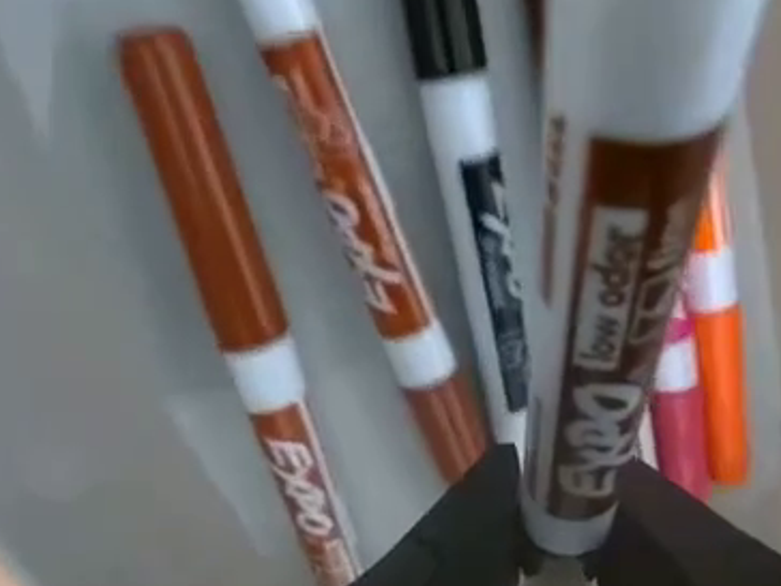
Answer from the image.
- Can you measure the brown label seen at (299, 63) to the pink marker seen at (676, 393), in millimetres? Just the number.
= 96
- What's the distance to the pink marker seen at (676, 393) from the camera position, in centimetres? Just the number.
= 14.7
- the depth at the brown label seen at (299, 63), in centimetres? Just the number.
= 9.8
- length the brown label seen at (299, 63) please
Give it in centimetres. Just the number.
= 4.7
